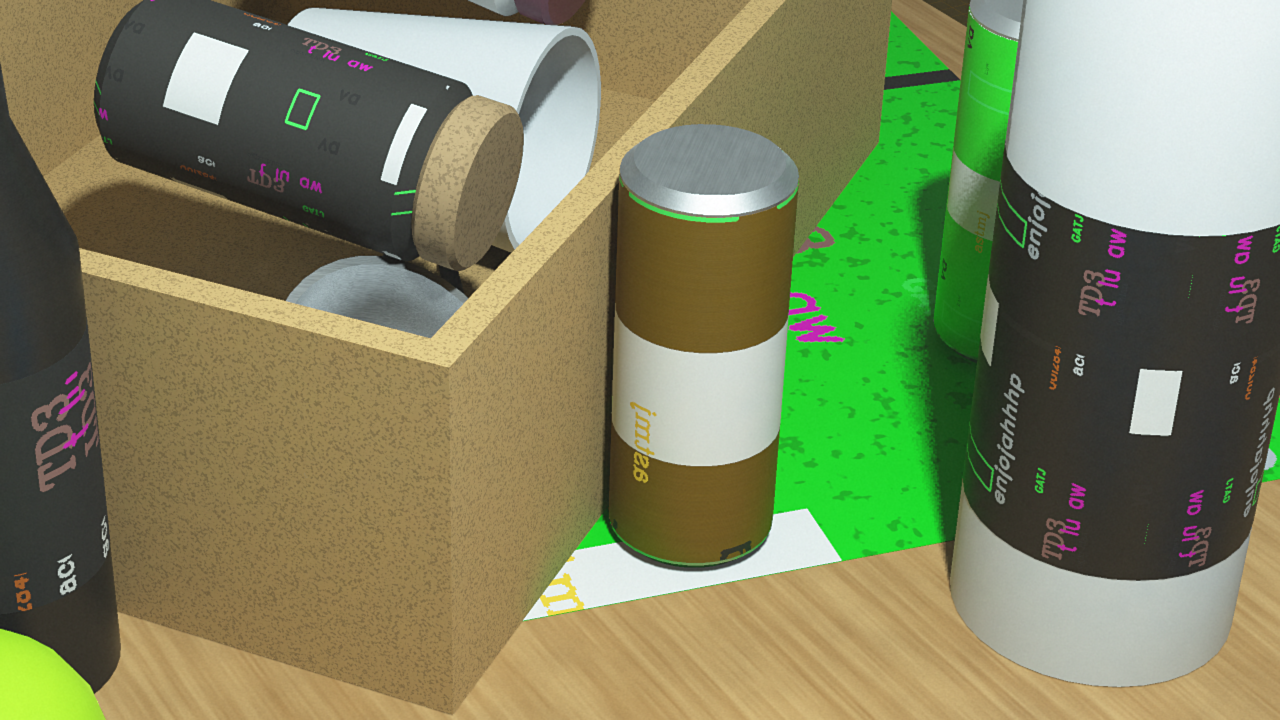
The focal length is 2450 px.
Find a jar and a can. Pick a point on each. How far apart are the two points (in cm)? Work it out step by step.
Jar: pixel (309, 130), depth: about 77.5 cm
Can: pixel (700, 342), depth: about 72.4 cm
Offset across the image: about 14.0 cm
Depth offset = 77.5 - 72.4 = 5.1 cm
Distance = sqrt(offset across the image^2 + depth offset^2) = sqrt(14.0^2 + 5.1^2) = 14.9 cm
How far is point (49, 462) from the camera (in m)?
0.664
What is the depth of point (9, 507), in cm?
66.3
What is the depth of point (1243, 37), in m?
0.617
